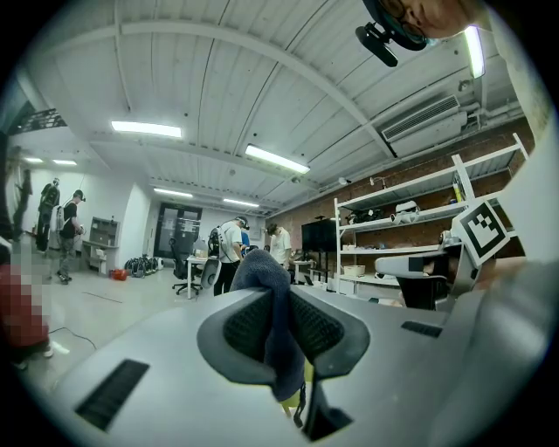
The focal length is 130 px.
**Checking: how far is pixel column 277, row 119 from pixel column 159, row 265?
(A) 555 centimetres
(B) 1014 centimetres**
A

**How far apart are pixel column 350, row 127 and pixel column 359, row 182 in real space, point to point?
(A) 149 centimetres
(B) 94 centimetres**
A

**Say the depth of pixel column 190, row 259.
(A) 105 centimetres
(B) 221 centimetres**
B

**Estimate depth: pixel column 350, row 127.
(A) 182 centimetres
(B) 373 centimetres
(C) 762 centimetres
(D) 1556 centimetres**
A

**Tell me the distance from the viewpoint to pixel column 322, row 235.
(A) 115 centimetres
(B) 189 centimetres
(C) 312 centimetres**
C

